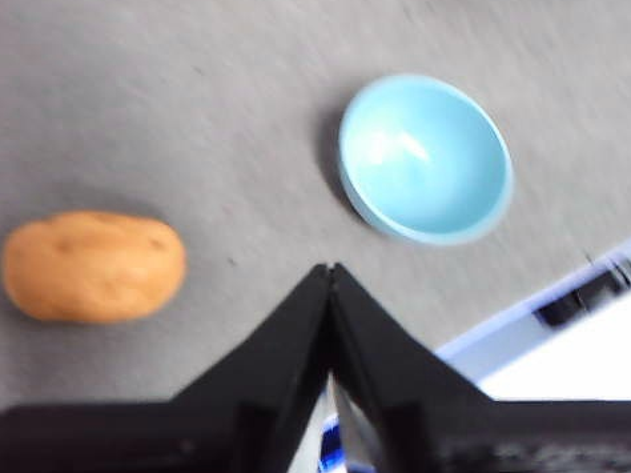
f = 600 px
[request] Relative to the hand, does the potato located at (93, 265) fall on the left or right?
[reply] Left
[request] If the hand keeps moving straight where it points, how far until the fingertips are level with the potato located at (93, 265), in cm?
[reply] ~16.8 cm
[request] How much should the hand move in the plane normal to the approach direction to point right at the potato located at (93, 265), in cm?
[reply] Left: 12.1 cm, down: 8.8 cm
